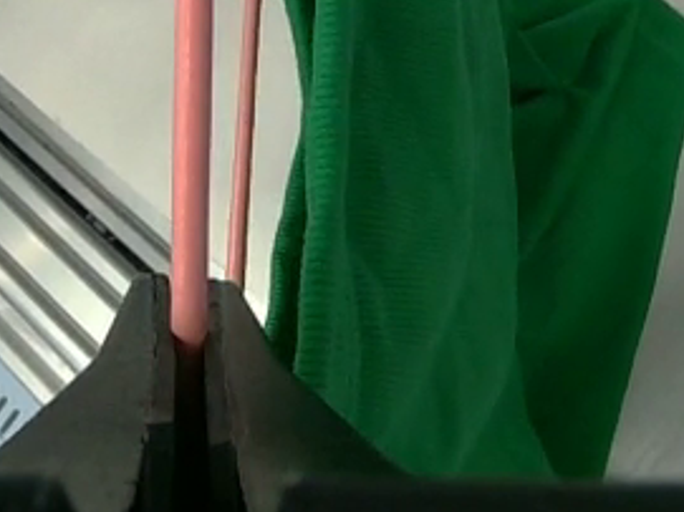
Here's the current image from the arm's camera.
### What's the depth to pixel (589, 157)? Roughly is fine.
Looks like 0.46 m.

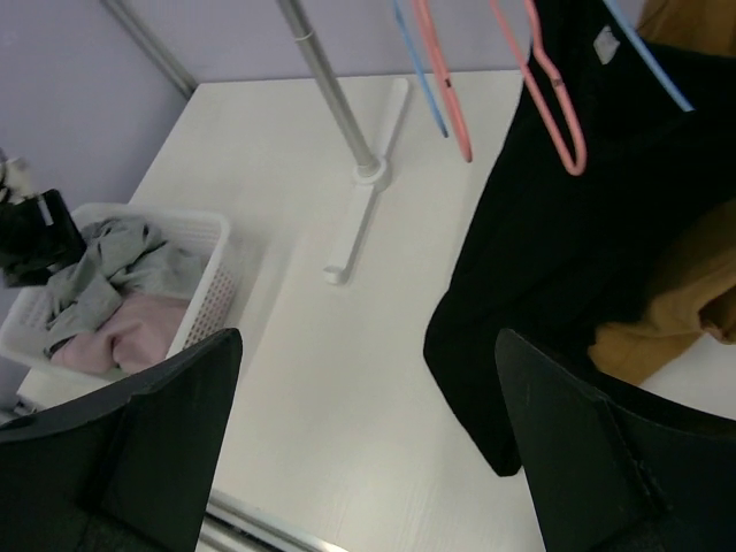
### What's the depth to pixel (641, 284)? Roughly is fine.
Looks like 0.36 m.

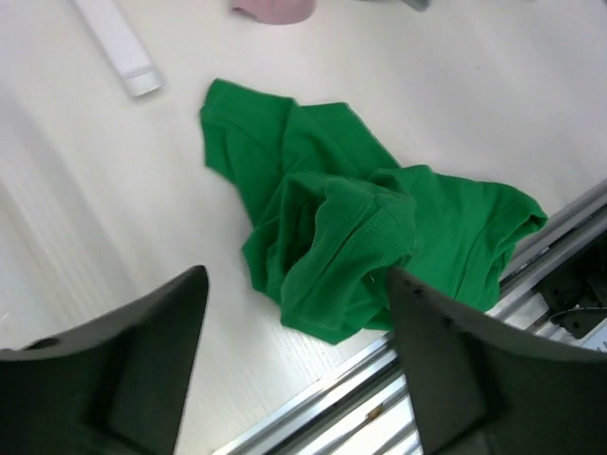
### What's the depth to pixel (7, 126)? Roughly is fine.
Looks like 0.30 m.

